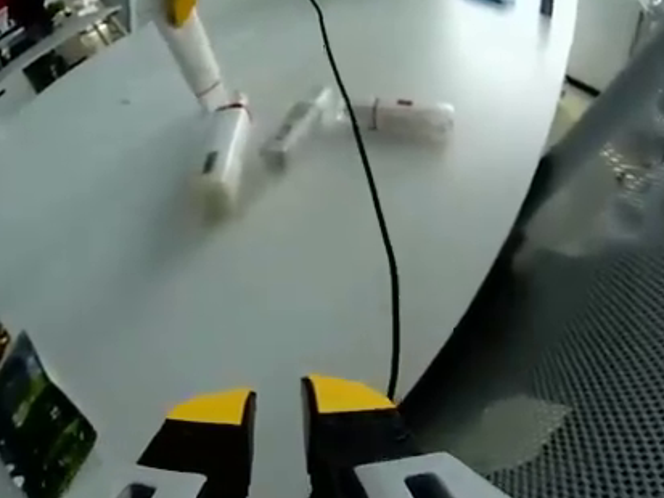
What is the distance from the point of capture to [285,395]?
20.1cm

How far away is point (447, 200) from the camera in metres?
0.278

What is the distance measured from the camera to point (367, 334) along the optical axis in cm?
22.1

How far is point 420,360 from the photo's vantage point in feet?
0.680

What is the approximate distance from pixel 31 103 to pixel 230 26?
652 mm

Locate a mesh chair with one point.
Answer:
[659, 322]

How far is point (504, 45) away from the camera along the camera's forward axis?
454 mm

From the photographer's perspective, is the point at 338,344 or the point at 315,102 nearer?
the point at 338,344

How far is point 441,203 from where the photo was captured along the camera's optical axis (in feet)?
0.905

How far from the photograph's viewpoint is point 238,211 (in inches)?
11.50

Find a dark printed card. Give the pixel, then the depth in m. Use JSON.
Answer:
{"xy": [36, 424], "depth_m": 0.176}

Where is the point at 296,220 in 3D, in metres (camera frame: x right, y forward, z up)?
(-0.029, 0.279, 0.023)

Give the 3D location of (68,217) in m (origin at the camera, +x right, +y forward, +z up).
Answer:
(-0.309, 0.315, 0.033)

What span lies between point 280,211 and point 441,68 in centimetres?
31.8

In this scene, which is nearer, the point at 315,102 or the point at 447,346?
the point at 447,346

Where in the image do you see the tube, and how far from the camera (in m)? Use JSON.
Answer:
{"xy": [195, 58], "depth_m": 0.333}

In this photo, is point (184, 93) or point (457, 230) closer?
point (457, 230)

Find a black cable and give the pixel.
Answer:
[373,193]

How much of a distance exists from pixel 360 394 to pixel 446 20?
682 mm

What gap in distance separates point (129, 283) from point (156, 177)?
0.136m

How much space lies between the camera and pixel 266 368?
0.695 feet
